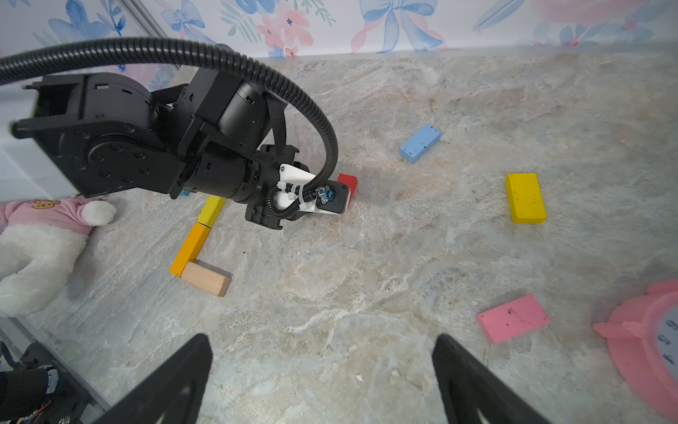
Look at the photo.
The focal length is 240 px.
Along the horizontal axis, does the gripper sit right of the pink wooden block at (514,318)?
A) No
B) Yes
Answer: A
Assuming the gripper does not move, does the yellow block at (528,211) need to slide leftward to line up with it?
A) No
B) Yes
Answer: B
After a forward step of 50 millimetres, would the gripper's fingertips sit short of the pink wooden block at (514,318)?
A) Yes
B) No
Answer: A
